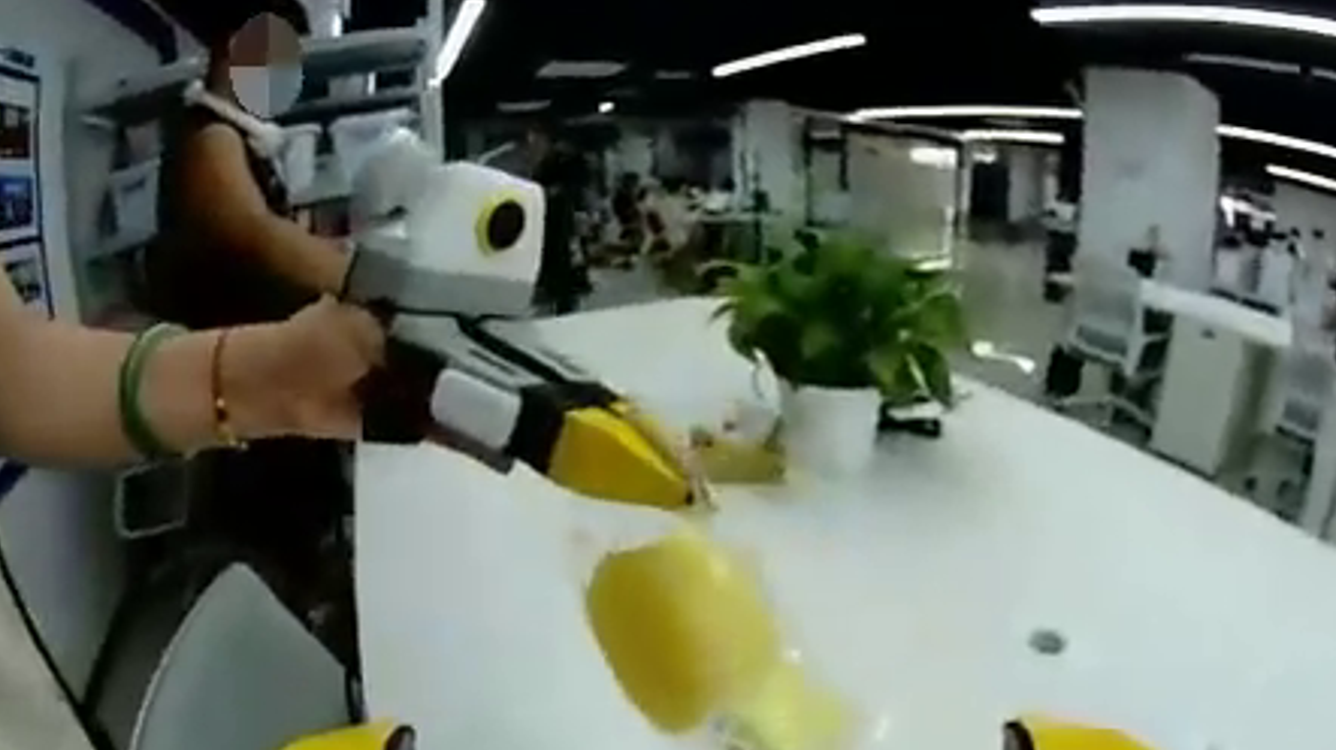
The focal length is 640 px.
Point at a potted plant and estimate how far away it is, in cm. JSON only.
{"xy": [859, 328], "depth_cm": 80.2}
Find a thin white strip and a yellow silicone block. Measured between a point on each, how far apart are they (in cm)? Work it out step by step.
Thin white strip: pixel (844, 40), depth ≈ 462.6 cm
Yellow silicone block: pixel (678, 612), depth ≈ 22.1 cm
Offset across the image ≈ 381.7 cm
Depth offset = 462.6 − 22.1 = 440.5 cm
Distance = √(offset across the image² + depth offset²) = √(381.7² + 440.5²) = 582.9 cm
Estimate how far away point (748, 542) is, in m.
0.745
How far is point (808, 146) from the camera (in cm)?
549.7
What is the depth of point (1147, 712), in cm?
44.5
